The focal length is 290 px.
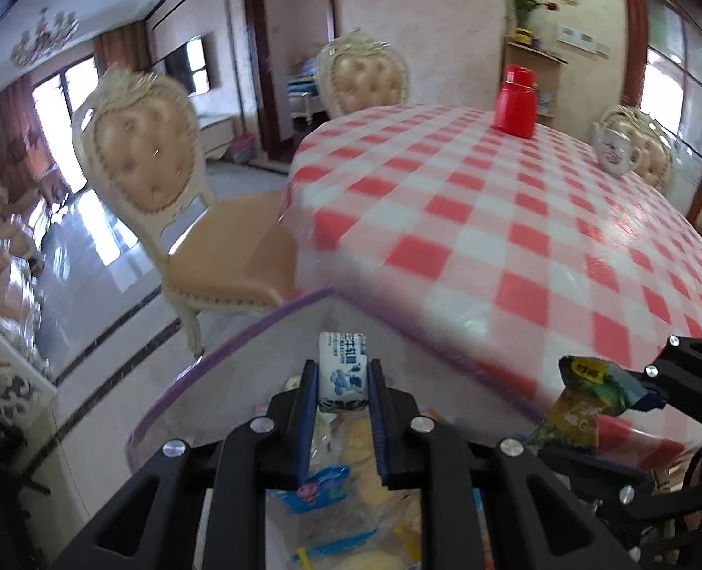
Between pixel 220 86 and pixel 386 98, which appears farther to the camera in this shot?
pixel 220 86

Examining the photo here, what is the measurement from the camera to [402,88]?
126.9cm

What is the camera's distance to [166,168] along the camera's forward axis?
0.73m

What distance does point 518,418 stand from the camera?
0.19 metres

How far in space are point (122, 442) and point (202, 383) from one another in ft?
3.47

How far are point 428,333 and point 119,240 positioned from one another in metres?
2.51

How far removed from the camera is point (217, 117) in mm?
2582

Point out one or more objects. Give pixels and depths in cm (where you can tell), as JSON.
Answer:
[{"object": "shiny tiled floor", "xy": [98, 289], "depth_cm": 139.1}, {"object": "green bag", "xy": [584, 399], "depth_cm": 8.7}, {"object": "white teapot", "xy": [615, 146]}, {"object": "red jar", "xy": [515, 101], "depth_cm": 63.2}]

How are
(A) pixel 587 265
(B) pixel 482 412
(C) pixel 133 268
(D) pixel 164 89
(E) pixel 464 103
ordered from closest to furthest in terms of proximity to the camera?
(B) pixel 482 412
(A) pixel 587 265
(D) pixel 164 89
(E) pixel 464 103
(C) pixel 133 268

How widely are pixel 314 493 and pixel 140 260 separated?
77.67 inches

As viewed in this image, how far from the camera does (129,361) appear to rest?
1.03 metres

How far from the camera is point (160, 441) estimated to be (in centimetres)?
18.4

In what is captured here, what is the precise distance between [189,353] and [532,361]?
1.23 metres

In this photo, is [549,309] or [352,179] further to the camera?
[352,179]

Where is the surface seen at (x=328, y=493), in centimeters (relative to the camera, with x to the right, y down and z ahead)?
(-1.8, 17.2, 19.9)

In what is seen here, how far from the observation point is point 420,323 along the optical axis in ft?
0.77

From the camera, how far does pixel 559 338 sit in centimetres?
20.5

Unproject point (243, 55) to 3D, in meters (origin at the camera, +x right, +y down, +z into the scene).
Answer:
(-0.927, -2.049, 1.879)
